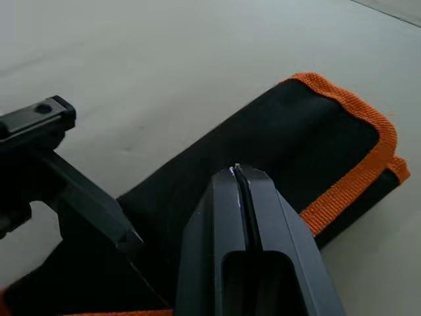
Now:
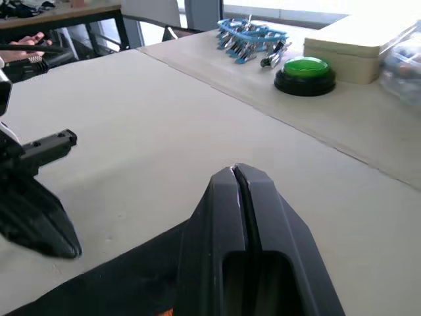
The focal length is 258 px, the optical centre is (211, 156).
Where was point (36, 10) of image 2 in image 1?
out of view
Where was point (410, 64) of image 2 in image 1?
out of view
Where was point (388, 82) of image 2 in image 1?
out of view
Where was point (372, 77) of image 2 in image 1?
out of view
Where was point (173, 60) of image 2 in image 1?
out of view
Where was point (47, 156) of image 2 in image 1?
moved
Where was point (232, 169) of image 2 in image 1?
on the gripper
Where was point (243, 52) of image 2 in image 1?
out of view
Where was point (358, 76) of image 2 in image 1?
out of view
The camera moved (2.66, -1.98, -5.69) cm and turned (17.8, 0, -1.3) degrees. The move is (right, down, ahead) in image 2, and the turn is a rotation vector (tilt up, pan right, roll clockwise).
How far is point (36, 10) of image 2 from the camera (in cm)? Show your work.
In image 1: out of view, so can't triangulate
Depth ≈ 117.2 cm
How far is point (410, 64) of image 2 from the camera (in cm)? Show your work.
In image 1: out of view, so can't triangulate
Depth ≈ 28.3 cm
